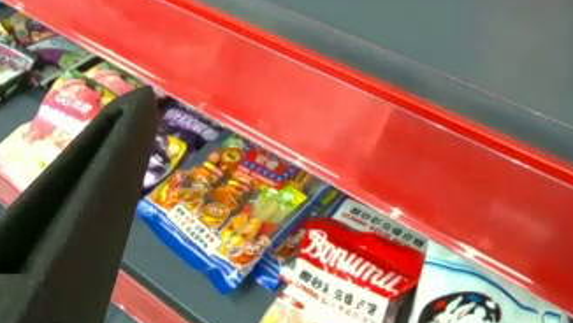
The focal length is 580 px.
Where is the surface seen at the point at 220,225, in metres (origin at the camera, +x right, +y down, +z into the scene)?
(-0.067, 0.068, 0.626)

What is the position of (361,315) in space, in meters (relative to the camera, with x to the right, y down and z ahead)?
(0.071, 0.141, 0.533)

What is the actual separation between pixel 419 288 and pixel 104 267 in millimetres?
468

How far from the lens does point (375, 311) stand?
529 millimetres

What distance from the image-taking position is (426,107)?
170 millimetres

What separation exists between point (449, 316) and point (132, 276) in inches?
13.11

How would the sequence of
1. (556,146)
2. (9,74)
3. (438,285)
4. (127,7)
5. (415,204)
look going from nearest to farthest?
(556,146), (415,204), (127,7), (438,285), (9,74)

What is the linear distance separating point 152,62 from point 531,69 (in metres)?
0.150

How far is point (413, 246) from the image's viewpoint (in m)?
0.577

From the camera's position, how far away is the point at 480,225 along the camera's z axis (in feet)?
0.558

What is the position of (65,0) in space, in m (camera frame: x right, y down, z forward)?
(-0.101, -0.074, 0.271)

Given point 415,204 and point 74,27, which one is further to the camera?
point 74,27

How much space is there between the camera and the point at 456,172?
6.72 inches

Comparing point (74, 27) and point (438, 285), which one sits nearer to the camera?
point (74, 27)

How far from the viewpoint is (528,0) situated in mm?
206

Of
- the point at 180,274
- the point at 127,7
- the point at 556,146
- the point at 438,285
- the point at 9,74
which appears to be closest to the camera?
the point at 556,146

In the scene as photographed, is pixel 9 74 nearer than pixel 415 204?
No

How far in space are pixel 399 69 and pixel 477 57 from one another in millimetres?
27

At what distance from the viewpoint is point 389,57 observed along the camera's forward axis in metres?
0.184

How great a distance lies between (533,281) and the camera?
0.537 ft

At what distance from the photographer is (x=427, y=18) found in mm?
202

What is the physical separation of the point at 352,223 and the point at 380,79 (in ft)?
1.447

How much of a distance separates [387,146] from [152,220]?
507mm
